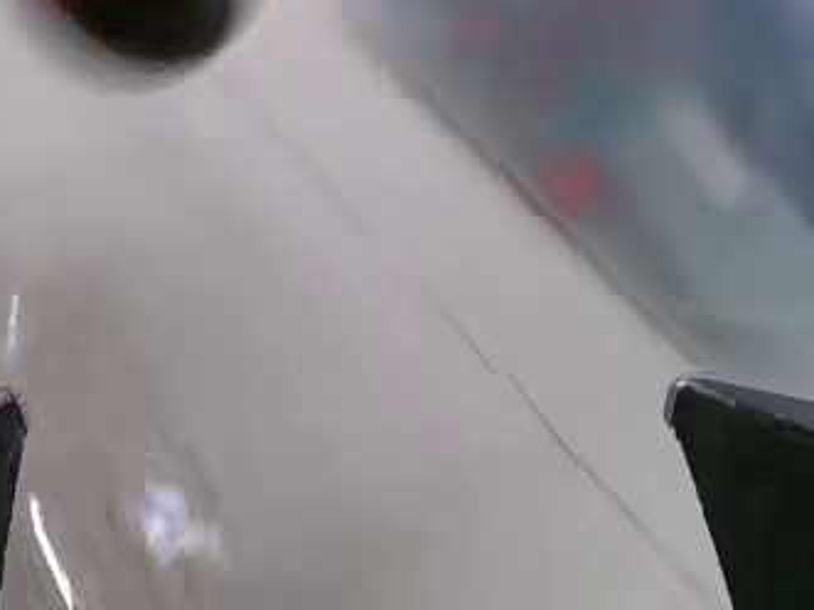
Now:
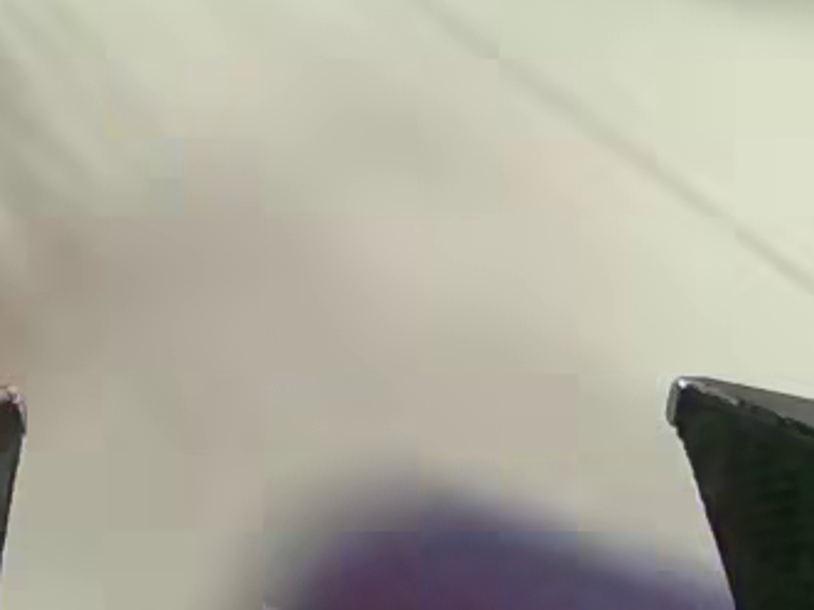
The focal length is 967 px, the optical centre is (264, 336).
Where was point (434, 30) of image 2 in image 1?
[543, 447]
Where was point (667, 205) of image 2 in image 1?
out of view
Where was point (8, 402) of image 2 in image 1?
on the gripper
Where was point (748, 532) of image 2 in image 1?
on the gripper
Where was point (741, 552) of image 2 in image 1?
on the gripper
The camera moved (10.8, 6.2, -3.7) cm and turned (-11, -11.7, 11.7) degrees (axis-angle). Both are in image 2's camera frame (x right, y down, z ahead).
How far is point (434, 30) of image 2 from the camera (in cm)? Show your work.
In image 1: (543, 447)
Lens distortion: small
Without the rotation = (543, 447) rotated by (11, 11.7, -11.7) degrees = (773, 177)
Parallax in x = 773 - 434 = 339 px
Pixels from centre = 773 - 264 = 509 px
Depth = (focal length · move right - pixels from centre · move ahead) / parallax = (967 · 10.8 - 509 · (-3.7)) / 339 = (10443.6 - (-1883.3)) / 339 = 12326.9 / 339 = 36.4 cm
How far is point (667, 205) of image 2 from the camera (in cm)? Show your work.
In image 1: out of view, so can't triangulate
Estimated depth ≈ 32.5 cm
